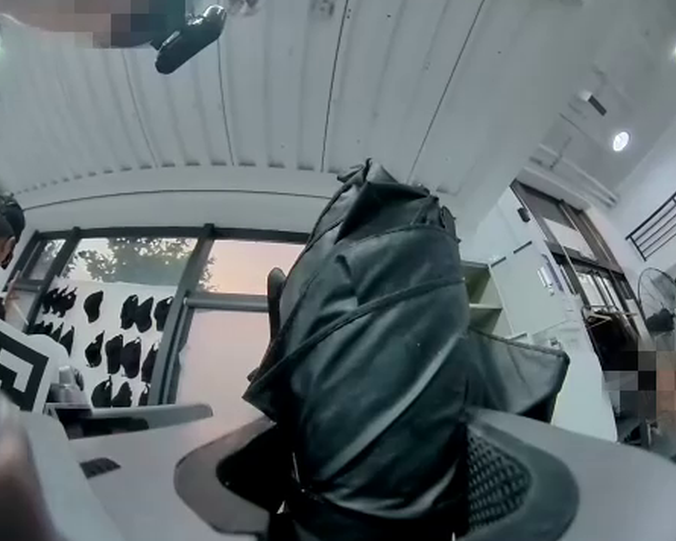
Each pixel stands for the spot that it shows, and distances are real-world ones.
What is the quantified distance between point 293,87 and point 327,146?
0.494 meters

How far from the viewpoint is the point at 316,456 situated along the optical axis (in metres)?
0.073

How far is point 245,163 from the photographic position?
5.840 ft

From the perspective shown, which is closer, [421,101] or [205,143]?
[421,101]

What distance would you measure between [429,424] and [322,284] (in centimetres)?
6.7

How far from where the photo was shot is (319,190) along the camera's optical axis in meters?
1.782

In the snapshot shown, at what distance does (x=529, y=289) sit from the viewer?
0.802m

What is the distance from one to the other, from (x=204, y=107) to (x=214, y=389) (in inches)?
74.37

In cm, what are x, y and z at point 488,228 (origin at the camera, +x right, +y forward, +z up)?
(145.8, 195.2, 44.1)

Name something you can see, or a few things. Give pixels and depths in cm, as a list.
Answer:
- umbrella (377,360): 7.6 cm

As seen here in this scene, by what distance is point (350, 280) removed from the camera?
0.287 ft

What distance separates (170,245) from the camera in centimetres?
179.3

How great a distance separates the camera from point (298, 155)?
5.747ft

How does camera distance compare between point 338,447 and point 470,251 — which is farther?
point 470,251

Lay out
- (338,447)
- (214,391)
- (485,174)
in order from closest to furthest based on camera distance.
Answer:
(338,447), (214,391), (485,174)

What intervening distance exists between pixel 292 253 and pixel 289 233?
18.6cm

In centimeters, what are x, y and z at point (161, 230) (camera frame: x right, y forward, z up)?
(-159.5, 185.3, 38.5)

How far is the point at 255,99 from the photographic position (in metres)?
1.379
